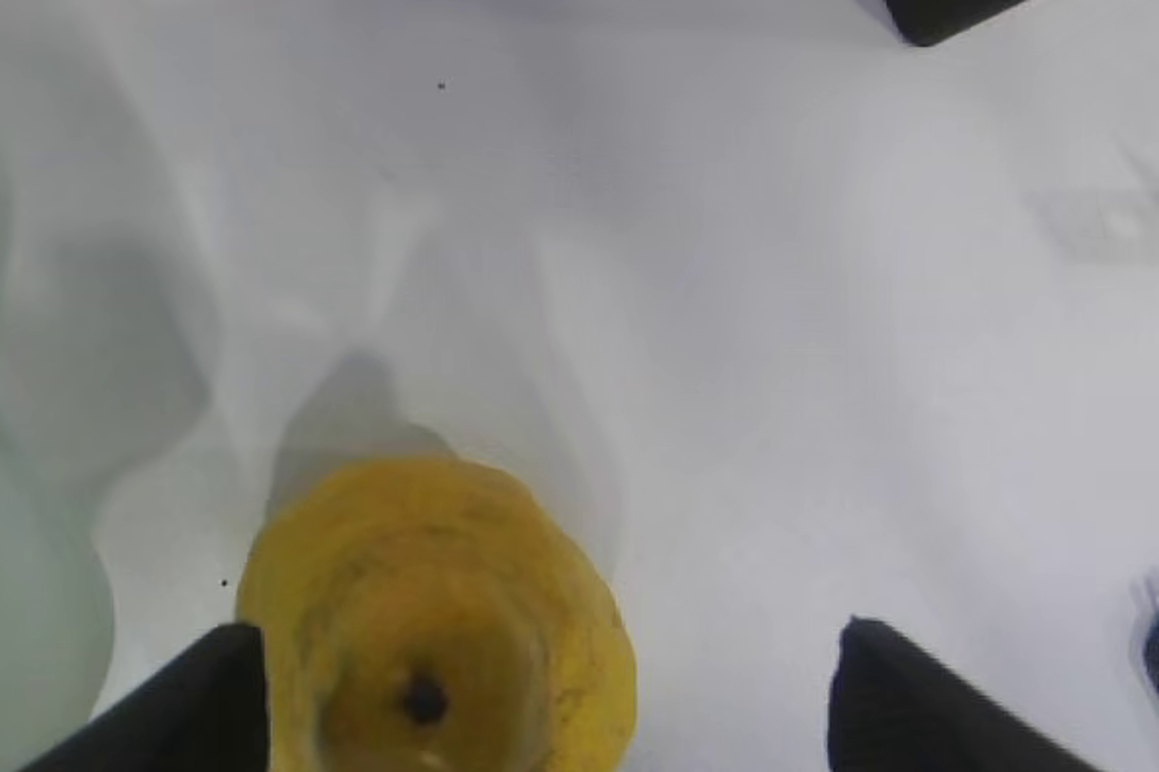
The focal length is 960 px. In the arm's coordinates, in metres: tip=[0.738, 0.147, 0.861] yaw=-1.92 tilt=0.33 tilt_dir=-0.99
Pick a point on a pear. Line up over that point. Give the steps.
Pear: at (436, 676)
Where the gripper would land: (540, 676)
Error right in the picture ≈ -0.015 m
Error up in the picture ≈ 0.003 m
Picture right, in the arm's axes = (cos(yaw), sin(yaw)) = (cos(-1.92), sin(-1.92)) = (-0.342, -0.940)
Picture up, in the arm's axes = (-sin(yaw), cos(yaw)) = (0.940, -0.342)
Move = error right × picture right + error up × picture up = -0.015 × (-0.342, -0.940) + 0.003 × (0.940, -0.342) = (0.008, 0.013) m
Target = tip + move = (0.738, 0.147) + (0.008, 0.013) = (0.746, 0.160) m
Length of the move = √(0.008² + 0.013²) = 0.015 m
Lined up before the move (within 0.02 m)? 0.015 < 0.02, so yes
